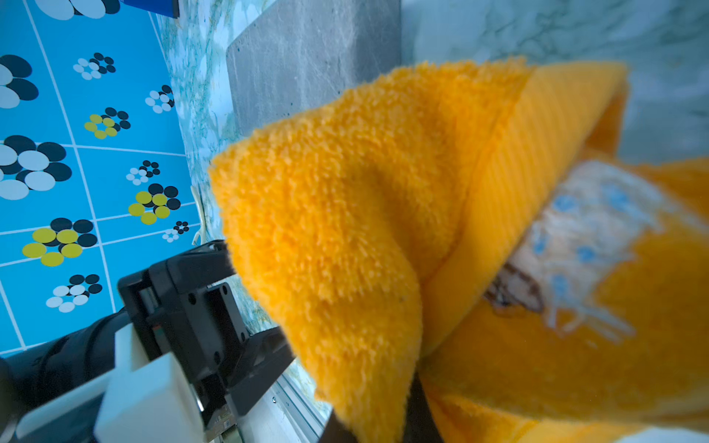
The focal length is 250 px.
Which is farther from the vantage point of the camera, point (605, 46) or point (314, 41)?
point (314, 41)

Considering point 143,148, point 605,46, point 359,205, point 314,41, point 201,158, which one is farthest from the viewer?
point 143,148

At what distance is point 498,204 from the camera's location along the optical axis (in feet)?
0.196

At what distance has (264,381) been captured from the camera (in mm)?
170

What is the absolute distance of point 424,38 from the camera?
4.55 inches

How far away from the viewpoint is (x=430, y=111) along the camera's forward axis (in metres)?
0.060

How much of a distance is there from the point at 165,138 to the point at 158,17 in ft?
0.747

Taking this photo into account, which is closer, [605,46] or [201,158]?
[605,46]

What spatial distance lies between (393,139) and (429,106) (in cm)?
1.2

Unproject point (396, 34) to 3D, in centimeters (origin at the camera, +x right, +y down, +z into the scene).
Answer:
(1.4, -8.3, 12.1)

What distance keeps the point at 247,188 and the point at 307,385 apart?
304mm

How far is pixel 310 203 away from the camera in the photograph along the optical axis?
56 mm

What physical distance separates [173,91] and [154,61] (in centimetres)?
12.2

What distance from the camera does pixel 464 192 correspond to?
6.2 centimetres

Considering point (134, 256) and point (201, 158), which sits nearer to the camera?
point (201, 158)

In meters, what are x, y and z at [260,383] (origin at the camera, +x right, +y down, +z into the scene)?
(-0.073, 0.105, 0.167)

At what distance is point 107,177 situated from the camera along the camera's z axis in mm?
536

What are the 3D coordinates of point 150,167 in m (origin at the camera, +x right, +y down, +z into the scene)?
(-0.513, -0.108, 0.578)

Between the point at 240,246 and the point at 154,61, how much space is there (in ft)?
2.496

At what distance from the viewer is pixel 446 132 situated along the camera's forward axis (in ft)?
0.199

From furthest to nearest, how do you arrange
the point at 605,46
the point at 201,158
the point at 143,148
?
the point at 143,148
the point at 201,158
the point at 605,46

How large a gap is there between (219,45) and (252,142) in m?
0.325

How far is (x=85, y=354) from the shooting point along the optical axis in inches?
5.75
